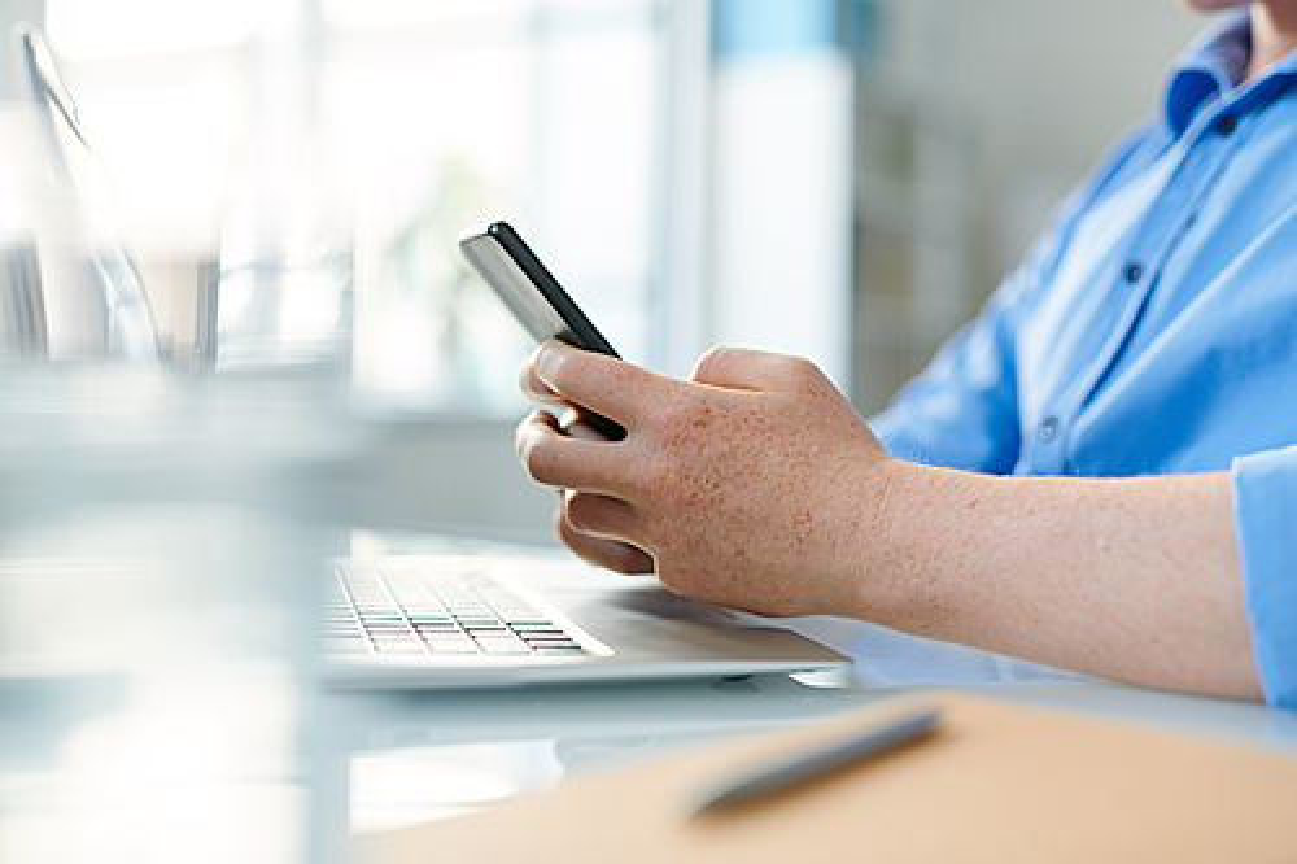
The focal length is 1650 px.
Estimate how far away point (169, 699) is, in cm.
52.0
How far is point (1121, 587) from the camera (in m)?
0.602
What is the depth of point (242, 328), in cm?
46.8
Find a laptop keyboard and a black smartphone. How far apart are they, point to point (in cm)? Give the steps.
Laptop keyboard: pixel (434, 616), depth ≈ 65.6 cm
Black smartphone: pixel (535, 297), depth ≈ 70.2 cm
Gap across the image ≈ 13.6 cm
Depth gap = 70.2 - 65.6 = 4.6 cm
Total distance = √(gap across the image² + depth gap²) = √(13.6² + 4.6²) = 14.4 cm
